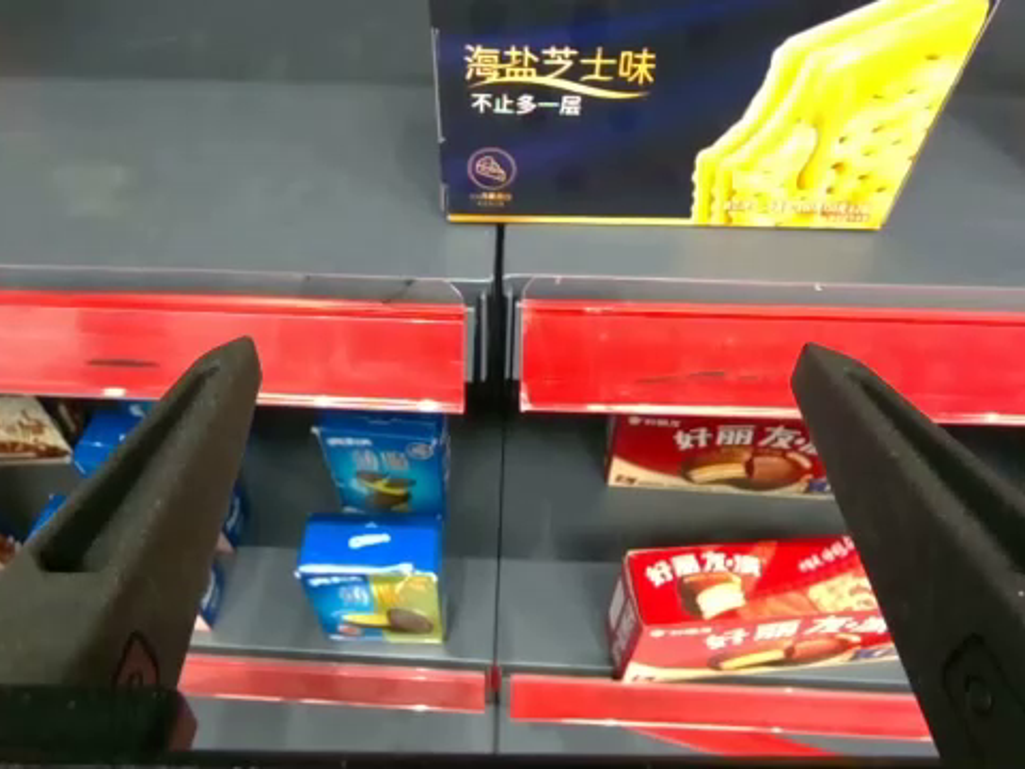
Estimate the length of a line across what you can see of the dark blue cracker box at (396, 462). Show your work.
Real size ≈ 9.9 cm
Endpoints: (324, 461), (446, 464)
Size in pixels = sqrt((446 - 324)^2 + (464 - 461)^2) = 122 px
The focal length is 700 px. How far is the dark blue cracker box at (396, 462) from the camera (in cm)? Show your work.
Depth = focal length * real size / size in pixels = 700 * 9.9 / 122 = 56.8 cm
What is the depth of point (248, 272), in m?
0.249
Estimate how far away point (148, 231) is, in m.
0.265
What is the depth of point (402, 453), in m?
0.553
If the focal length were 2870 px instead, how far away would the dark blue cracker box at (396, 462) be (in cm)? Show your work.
Depth = focal length * real size / size in pixels = 2870 * 9.9 / 122 = 232.9 cm
